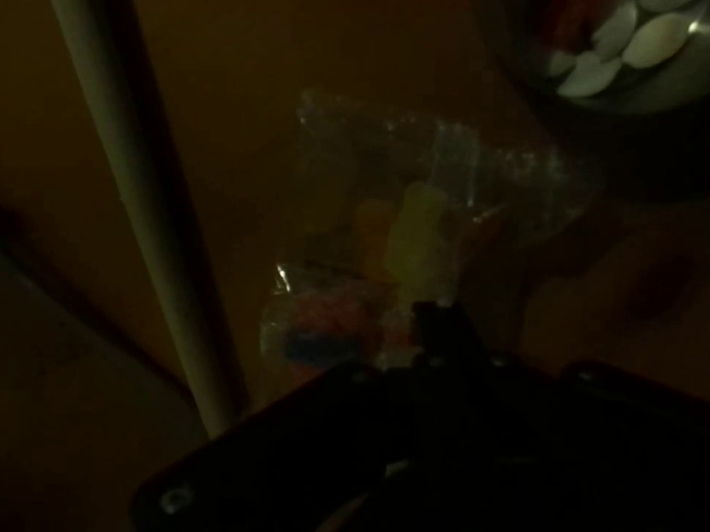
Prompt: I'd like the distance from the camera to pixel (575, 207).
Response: It's 17.5 centimetres away.

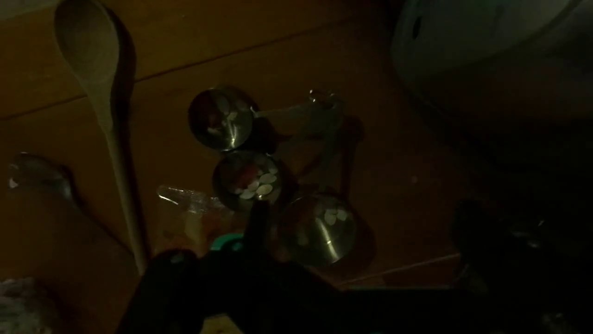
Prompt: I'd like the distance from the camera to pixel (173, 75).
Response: It's 33.0 centimetres away.

